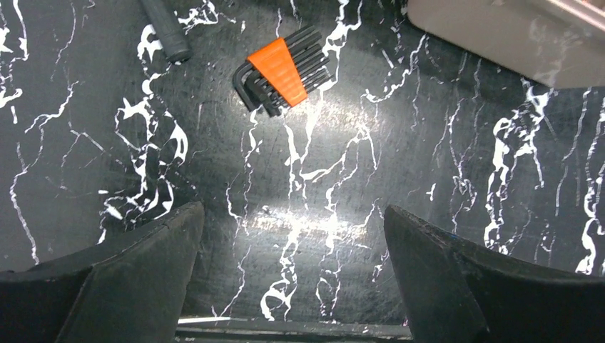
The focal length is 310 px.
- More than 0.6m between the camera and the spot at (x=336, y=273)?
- no
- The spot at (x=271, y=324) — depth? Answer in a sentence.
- The camera depth at the spot at (x=271, y=324) is 0.262m.
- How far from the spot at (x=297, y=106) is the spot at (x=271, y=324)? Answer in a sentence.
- The Euclidean distance from the spot at (x=271, y=324) to the spot at (x=297, y=106) measures 0.184m.
